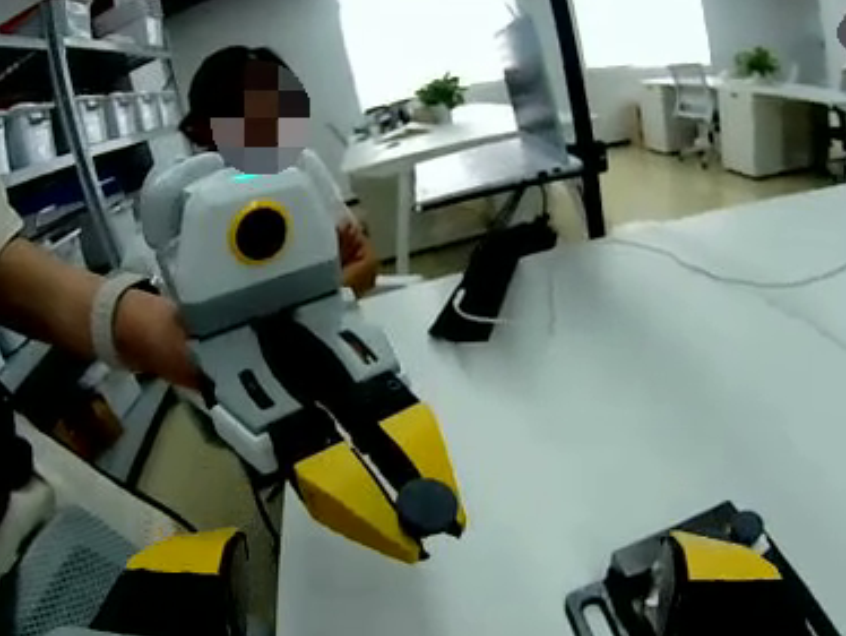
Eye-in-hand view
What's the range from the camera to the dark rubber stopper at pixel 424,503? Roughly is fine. Roughly 13 cm.
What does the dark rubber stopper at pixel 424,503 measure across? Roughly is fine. I'd estimate 2 cm.
